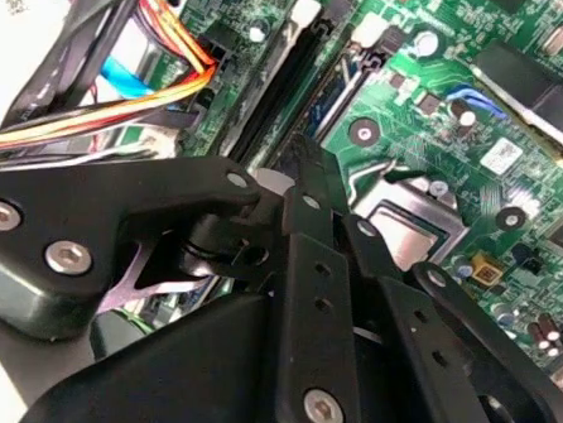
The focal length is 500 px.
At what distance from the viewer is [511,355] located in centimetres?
10.7

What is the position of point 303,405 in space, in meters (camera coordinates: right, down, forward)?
(0.003, 0.025, 0.065)

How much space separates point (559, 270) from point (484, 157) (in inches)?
2.81

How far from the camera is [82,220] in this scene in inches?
3.25

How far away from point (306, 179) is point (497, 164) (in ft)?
0.314

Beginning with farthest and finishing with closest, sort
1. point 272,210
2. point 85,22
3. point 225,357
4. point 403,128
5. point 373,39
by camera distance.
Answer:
point 403,128
point 373,39
point 272,210
point 85,22
point 225,357

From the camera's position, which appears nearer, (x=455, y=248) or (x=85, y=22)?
(x=85, y=22)

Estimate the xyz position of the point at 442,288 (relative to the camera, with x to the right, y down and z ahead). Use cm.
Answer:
(3.9, 1.9, 12.2)

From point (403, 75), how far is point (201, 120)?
0.248 feet

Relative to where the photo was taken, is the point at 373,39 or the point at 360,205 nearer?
the point at 373,39

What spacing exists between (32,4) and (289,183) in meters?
0.086

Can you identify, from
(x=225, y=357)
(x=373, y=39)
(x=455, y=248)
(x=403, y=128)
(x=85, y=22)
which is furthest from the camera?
(x=455, y=248)

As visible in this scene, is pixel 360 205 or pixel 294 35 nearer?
pixel 294 35

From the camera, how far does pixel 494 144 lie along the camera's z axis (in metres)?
0.194

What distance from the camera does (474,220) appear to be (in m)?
0.212

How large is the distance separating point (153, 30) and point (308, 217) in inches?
2.61

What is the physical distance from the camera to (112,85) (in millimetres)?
145

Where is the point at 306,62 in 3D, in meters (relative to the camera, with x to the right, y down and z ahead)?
(0.009, -0.053, 0.176)

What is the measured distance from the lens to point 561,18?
0.552ft

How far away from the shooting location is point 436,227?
0.208 m

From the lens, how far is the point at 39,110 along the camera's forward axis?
139mm

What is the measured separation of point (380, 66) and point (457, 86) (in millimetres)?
28

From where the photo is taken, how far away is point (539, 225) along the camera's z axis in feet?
0.698
